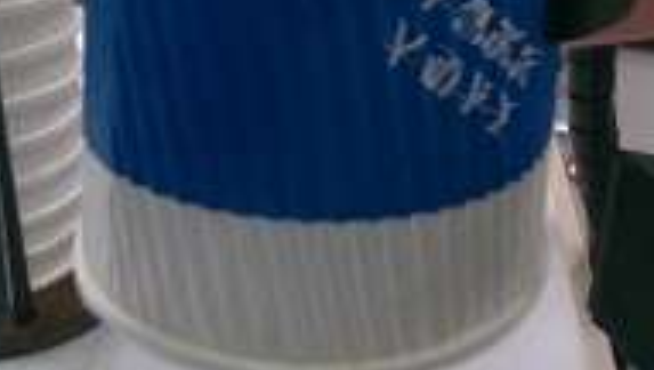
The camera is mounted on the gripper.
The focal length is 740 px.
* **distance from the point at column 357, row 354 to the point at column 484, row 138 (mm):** 28
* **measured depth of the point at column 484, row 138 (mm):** 86
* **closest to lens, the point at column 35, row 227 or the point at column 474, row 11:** point at column 474, row 11
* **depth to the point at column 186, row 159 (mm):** 81
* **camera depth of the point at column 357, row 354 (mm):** 87
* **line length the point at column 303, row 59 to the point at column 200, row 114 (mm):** 13
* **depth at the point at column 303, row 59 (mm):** 76
